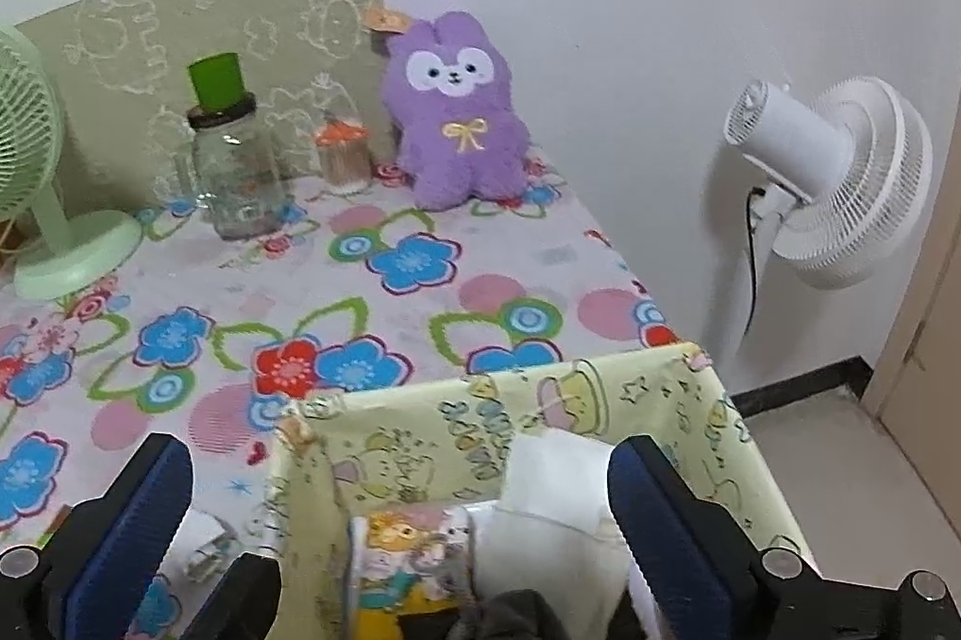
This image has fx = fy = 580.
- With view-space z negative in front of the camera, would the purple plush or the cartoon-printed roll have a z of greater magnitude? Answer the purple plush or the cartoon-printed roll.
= the purple plush
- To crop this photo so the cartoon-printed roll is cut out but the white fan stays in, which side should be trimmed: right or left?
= left
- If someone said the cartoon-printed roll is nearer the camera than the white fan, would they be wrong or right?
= right
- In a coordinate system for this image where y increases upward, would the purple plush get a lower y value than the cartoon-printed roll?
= no
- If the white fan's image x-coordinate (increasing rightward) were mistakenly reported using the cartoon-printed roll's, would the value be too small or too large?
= too small
